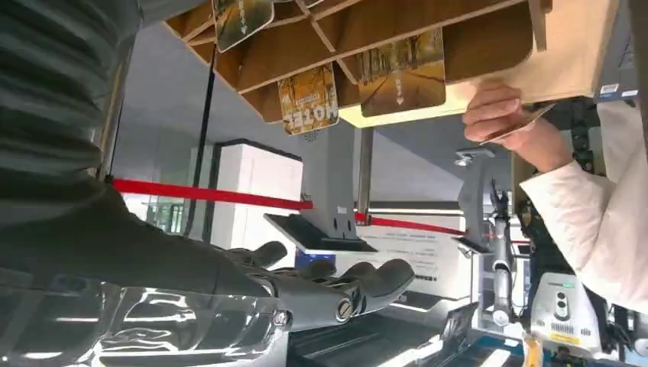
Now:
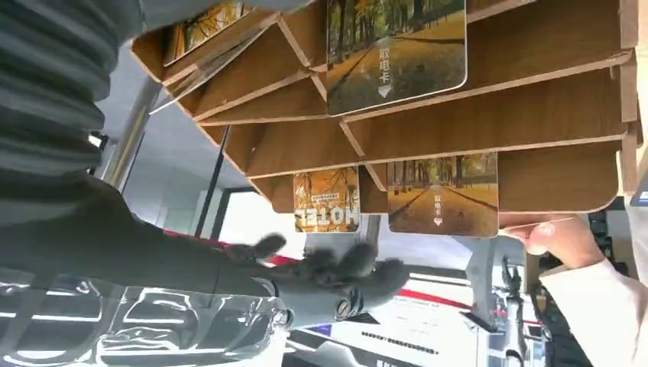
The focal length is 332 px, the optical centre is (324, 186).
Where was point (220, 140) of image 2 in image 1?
[209, 58]
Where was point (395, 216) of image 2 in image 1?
[366, 104]
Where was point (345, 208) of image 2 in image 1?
[325, 105]
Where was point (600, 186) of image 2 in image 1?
[520, 46]
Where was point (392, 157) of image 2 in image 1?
[358, 48]
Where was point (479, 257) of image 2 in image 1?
[470, 184]
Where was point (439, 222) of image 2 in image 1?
[400, 101]
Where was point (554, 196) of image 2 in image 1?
[486, 62]
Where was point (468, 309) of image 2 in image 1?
[461, 234]
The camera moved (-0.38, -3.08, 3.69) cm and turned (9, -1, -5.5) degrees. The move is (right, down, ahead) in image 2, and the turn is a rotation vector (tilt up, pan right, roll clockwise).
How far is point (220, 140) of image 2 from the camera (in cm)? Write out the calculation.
In image 1: (209, 58)
Lens distortion: small
Corrected for the turn = (209, 58) rotated by (-9, 1, 5.5) degrees = (230, 106)
Parallax in y = 106 - 140 = -34 px
Pixels from centre = 106 - 186 = -80 px
Depth = (focal length · move down - pixels from centre · move ahead) / parallax = (332 · (-3.08) - (-80) · 3.69) / (-34) = (-1022.56 - (-295.2)) / (-34) = -727.36 / (-34) = 21.4 cm
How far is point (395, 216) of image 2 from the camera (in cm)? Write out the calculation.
In image 1: (366, 104)
Lens distortion: small
Corrected for the turn = (366, 104) rotated by (-9, 1, 5.5) degrees = (376, 162)
Parallax in y = 162 - 216 = -54 px
Pixels from centre = 162 - 186 = -24 px
Depth = (focal length · move down - pixels from centre · move ahead) / parallax = (332 · (-3.08) - (-24) · 3.69) / (-54) = (-1022.56 - (-88.56)) / (-54) = -934 / (-54) = 17.3 cm
